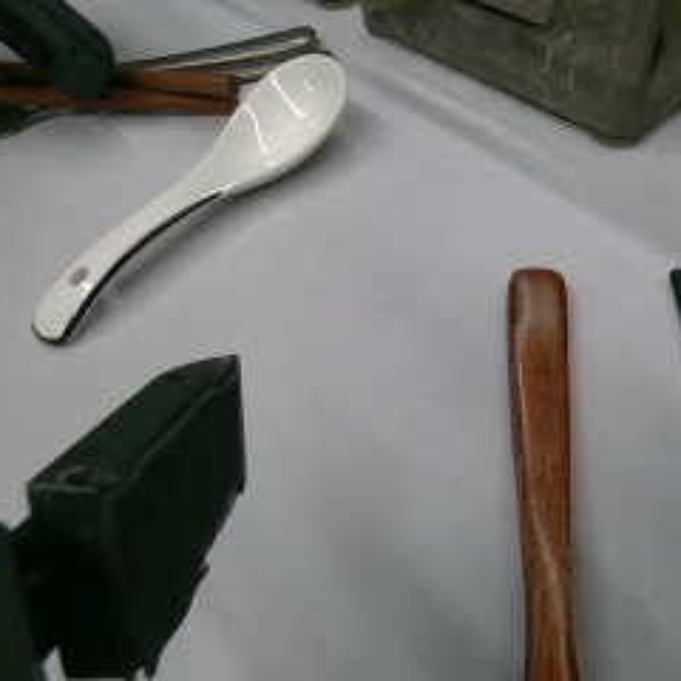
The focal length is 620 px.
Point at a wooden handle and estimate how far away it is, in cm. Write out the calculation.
Pixel: (543, 427)
Endpoints: (517, 474), (568, 473)
Size in the image = √((568 - 517)² + (474 - 473)²) = 51 px
Real size ≈ 1.1 cm
Depth = focal length × real size / size in the image = 620 × 1.1 / 51 = 13.4 cm
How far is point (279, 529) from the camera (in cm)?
13.7
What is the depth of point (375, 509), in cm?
13.8
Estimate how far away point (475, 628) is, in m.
0.120
